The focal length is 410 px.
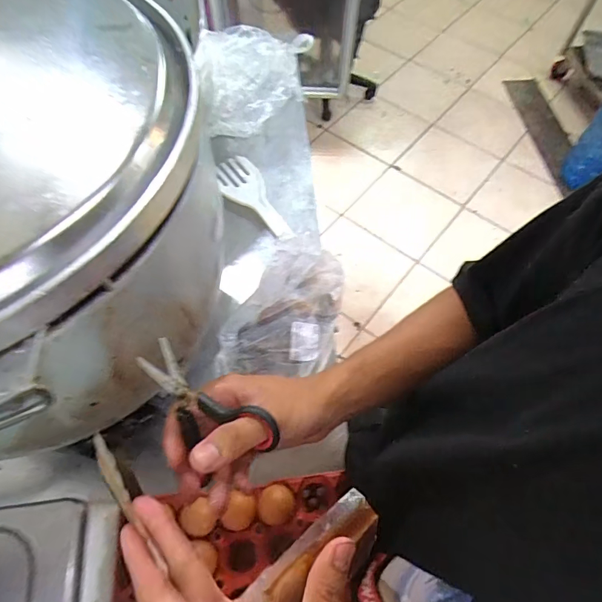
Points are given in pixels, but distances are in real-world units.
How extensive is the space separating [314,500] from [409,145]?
184.2 centimetres

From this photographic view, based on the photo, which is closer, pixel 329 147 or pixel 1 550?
pixel 1 550

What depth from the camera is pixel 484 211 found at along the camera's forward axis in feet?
6.120

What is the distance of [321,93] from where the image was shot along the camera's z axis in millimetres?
1708

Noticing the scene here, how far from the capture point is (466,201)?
191.0cm

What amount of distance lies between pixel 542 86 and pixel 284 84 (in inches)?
79.90

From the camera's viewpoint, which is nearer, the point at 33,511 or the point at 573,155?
the point at 33,511

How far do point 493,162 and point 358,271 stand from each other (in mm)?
1010

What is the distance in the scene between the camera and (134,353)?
1.159 feet

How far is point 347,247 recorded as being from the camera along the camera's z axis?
5.759 ft

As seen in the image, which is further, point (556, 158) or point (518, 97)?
point (518, 97)

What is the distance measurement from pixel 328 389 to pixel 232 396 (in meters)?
0.073

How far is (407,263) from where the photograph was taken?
1.735 m

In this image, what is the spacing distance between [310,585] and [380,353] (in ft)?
0.594

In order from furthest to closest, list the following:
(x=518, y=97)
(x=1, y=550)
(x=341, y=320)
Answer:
(x=518, y=97), (x=341, y=320), (x=1, y=550)

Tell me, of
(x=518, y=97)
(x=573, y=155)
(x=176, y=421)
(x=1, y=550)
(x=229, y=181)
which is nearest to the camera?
(x=176, y=421)

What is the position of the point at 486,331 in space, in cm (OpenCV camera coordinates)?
(16.3, 2.7, 36.5)

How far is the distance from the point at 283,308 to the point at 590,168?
1.813 m

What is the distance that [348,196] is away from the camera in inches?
76.82

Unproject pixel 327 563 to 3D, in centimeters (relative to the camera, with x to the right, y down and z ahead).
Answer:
(1.5, 14.5, 22.9)

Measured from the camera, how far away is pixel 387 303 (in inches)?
64.13

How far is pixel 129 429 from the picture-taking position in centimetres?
50.8

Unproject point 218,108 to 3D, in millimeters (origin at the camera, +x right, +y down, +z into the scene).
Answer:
(-175, -409, 878)
